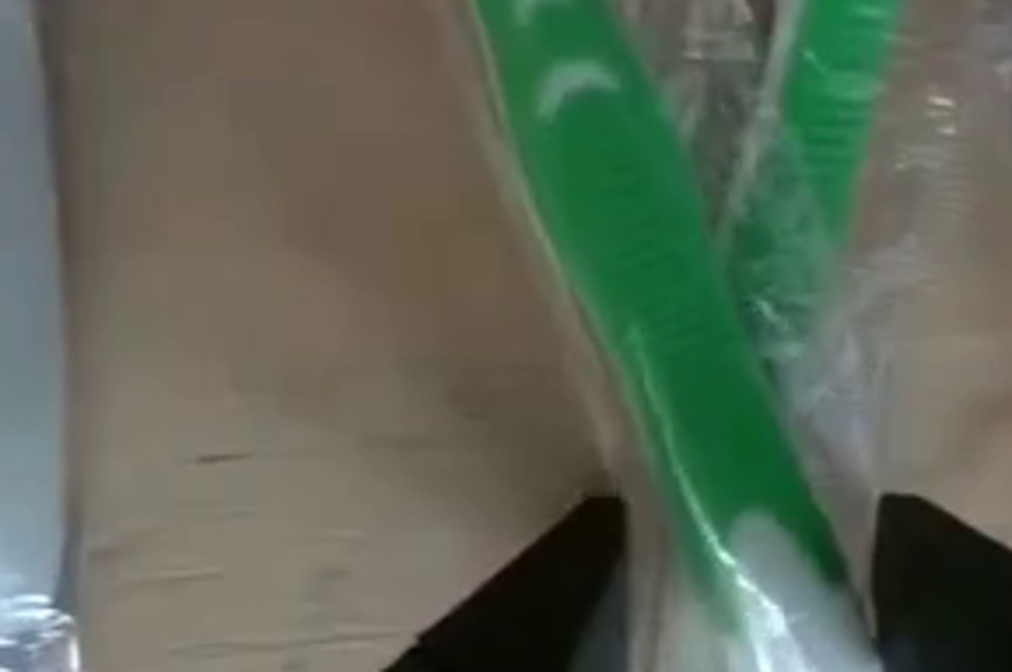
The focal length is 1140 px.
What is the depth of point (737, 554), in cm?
9.6
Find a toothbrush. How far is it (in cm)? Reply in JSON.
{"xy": [607, 180], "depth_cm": 8.2}
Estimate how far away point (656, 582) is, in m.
0.10
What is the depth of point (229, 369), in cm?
8.8
